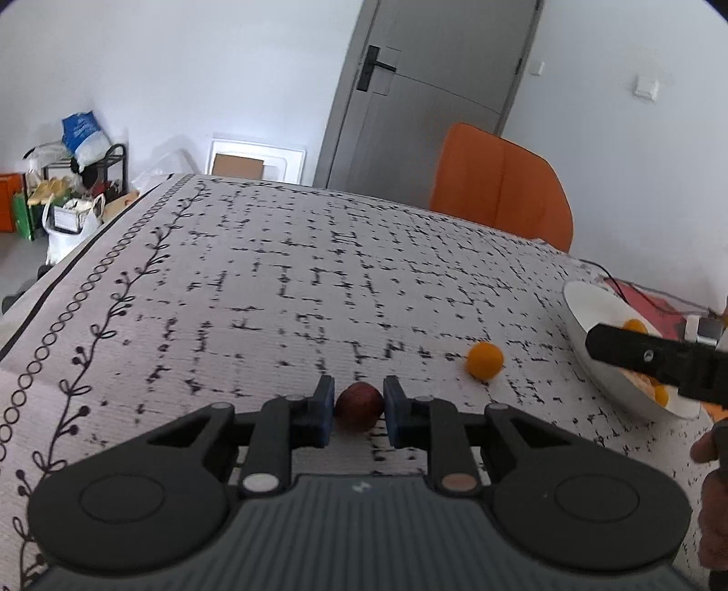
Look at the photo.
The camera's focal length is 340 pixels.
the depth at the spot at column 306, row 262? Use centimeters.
Estimated at 27.0 centimeters.

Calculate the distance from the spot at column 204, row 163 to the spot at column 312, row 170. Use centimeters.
The distance is about 55.1 centimeters.

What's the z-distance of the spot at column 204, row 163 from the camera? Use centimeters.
144.3 centimeters or so.

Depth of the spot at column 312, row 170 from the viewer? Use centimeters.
Roughly 156.7 centimeters from the viewpoint.

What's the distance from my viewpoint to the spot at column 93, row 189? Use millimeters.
That's 1204 millimeters.

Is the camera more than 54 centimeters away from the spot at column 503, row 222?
Yes

